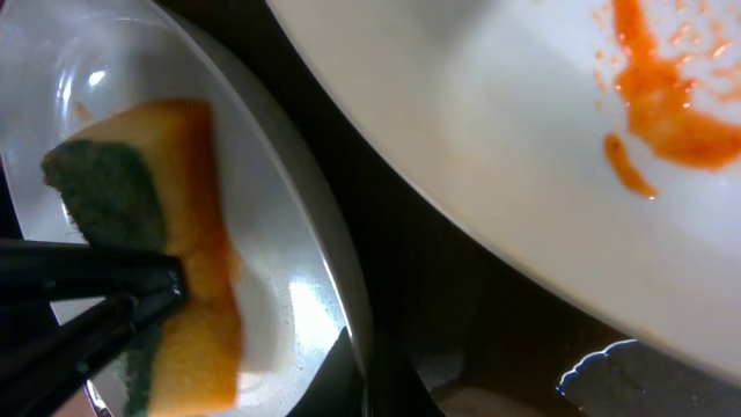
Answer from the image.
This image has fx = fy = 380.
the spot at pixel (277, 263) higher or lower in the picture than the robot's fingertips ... higher
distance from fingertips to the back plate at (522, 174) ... 6.1 cm
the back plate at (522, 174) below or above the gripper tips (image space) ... above
